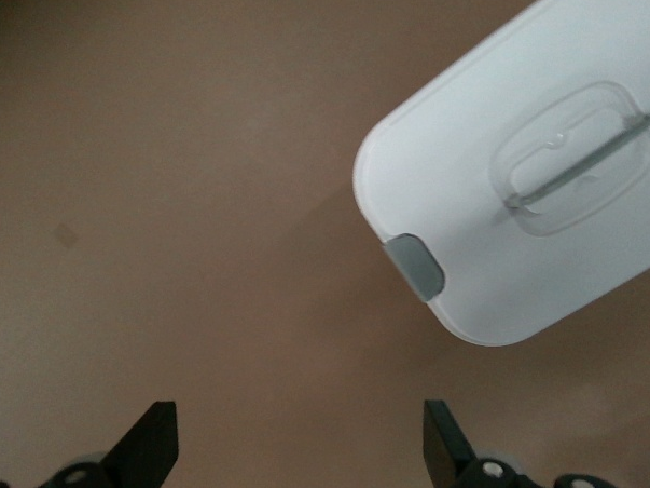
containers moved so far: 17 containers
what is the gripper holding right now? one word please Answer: nothing
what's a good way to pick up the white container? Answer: check the lid's latched, then lift by the handle
Can you tell if the point at (241, 325) is closer to the camera than the point at (116, 63)? Reply YES or NO. Answer: NO.
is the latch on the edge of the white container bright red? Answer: no, the latch is grey.
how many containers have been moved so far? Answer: 17 containers
Let me know whether the lid located at (486, 215) is farther from the camera than 0.2 m. Reply YES or NO. Answer: YES.
Length of the straight line joining the lid located at (486, 215) and the point at (207, 328) (m)? Answer: The distance is about 0.379 m.
Depth reading at the point at (626, 231) (m)? Answer: The point at (626, 231) sits about 0.358 m away.
